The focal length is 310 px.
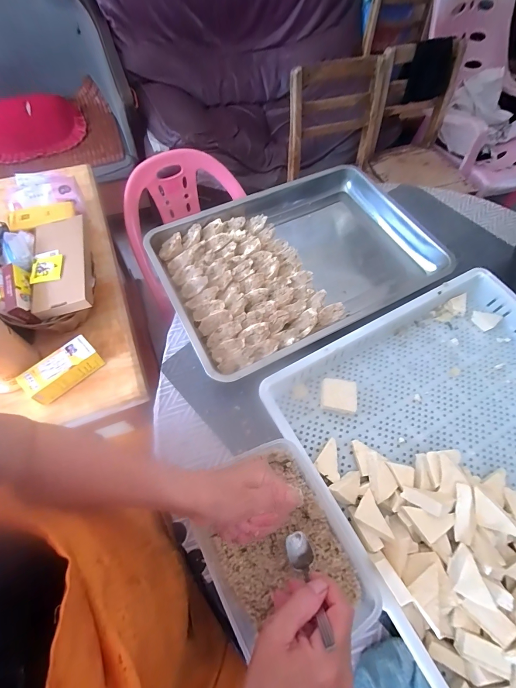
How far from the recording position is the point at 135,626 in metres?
0.278

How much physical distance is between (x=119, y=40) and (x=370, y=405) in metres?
1.685

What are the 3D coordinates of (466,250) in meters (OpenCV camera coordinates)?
(0.430, -0.194, 0.651)

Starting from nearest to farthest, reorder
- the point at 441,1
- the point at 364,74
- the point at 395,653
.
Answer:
the point at 395,653 < the point at 364,74 < the point at 441,1

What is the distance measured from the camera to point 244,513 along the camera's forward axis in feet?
0.970

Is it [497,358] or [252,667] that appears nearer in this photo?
[252,667]

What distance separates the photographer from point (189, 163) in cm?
104.1

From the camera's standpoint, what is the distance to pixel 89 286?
0.628 meters

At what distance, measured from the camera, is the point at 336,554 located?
365 mm

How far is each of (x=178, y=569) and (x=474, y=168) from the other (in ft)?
5.892

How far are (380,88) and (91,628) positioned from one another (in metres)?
1.521

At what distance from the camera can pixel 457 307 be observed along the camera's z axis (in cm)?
56.0

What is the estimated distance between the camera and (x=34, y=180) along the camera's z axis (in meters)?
0.791

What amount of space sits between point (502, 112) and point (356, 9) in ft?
2.598

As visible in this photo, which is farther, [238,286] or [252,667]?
[238,286]

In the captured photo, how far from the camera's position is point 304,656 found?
247mm

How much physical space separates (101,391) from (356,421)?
0.489m

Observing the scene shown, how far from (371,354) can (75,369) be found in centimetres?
54.6

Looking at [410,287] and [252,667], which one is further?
[410,287]

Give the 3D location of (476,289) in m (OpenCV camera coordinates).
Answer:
(0.392, -0.099, 0.566)

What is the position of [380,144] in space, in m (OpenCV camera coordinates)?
(0.529, -0.860, 1.354)

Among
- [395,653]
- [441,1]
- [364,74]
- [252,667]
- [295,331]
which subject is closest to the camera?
[252,667]

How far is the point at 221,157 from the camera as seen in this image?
46.83 inches
